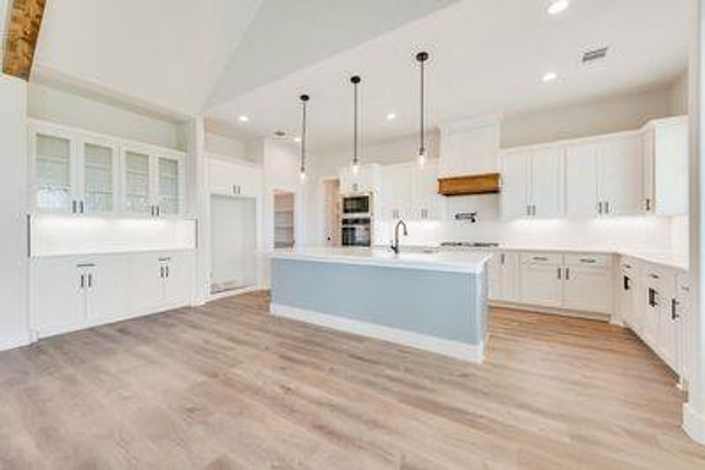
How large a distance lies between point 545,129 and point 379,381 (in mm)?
4711

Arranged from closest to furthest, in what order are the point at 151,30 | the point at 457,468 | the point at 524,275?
the point at 457,468 < the point at 151,30 < the point at 524,275

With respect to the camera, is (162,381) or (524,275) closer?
(162,381)

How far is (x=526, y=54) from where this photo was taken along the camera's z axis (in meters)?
3.37

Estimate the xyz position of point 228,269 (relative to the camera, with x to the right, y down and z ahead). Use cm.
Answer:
(-245, 69, 639)

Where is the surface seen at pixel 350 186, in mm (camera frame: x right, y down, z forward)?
(-47, -979, 6449)

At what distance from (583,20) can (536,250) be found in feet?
9.09

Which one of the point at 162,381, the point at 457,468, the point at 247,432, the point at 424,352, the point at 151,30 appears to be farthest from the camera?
the point at 151,30

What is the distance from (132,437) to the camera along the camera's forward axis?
1.90 meters

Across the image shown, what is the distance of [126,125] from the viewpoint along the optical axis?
193 inches

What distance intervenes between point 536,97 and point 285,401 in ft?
15.8

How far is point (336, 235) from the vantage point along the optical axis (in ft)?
23.7

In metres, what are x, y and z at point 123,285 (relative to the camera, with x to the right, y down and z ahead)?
(-3.11, 0.69, 4.38)

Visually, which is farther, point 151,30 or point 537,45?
point 151,30

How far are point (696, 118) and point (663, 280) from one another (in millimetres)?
1596

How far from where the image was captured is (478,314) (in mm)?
2982

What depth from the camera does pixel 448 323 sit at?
122 inches

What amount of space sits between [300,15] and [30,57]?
9.25ft

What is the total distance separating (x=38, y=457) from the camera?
173cm

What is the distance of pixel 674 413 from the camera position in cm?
209

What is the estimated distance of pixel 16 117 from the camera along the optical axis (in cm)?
345

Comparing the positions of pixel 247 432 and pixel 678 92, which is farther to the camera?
pixel 678 92

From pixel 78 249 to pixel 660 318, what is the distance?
669 centimetres
